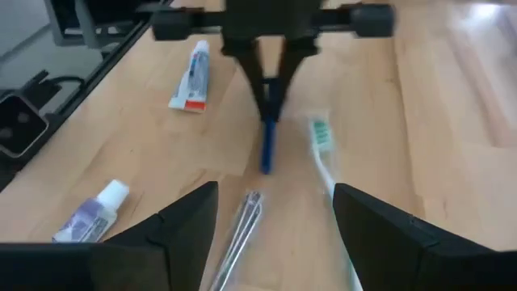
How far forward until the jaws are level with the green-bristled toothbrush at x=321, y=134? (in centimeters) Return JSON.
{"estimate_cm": 13.4}
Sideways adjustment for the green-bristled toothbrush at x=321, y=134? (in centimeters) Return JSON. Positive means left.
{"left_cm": -4.9}
